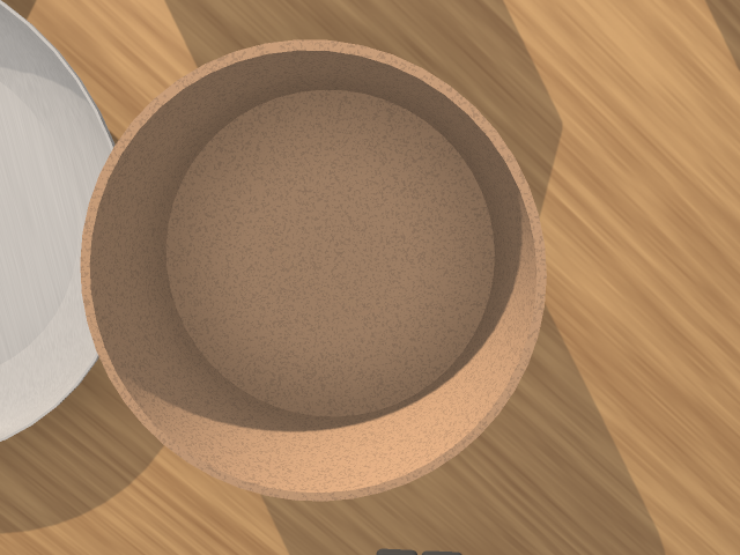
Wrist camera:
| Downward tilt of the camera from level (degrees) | 81° |
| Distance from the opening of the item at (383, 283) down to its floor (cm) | 6.7 cm |
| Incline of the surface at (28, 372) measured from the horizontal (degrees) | 15° |
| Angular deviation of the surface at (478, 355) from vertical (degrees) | 2° |
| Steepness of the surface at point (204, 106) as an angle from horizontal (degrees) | 89° |
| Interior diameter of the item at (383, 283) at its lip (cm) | 15.4 cm |
